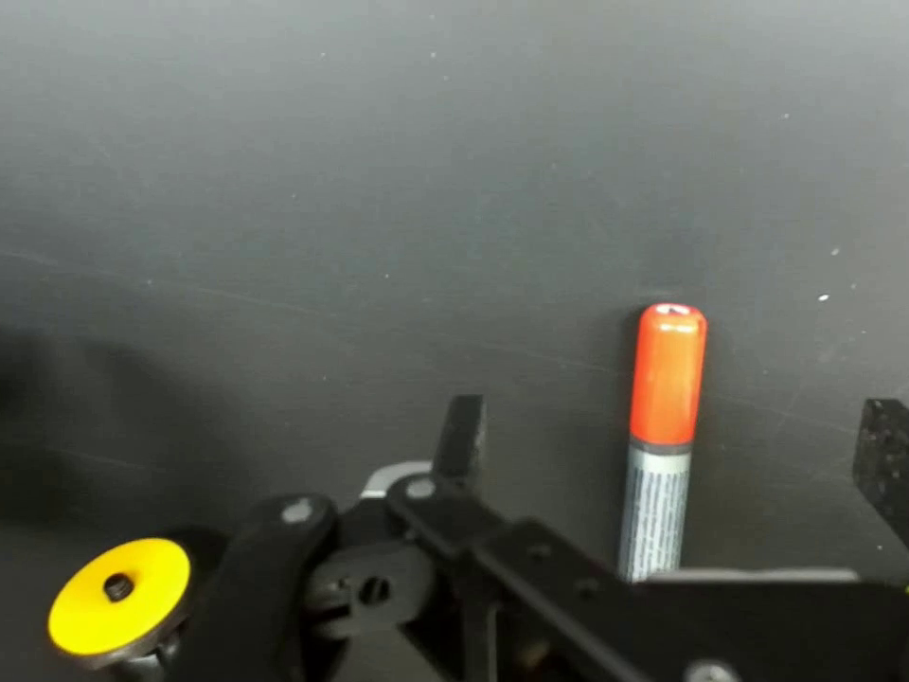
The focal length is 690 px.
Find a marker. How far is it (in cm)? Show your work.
Location: (670, 344)
Edge pixels: (631, 440), (691, 446)
Size in the image = sqrt((691 - 631)^2 + (446 - 440)^2) = 60 px
Physical size ≈ 1.7 cm
Distance from the camera = focal length * physical size / size in the image = 690 * 1.7 / 60 = 19.6 cm
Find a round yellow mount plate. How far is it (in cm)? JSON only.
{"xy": [94, 626], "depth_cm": 17.3}
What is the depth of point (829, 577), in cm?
9.7
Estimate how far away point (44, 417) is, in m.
0.207
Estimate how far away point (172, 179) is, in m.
0.187
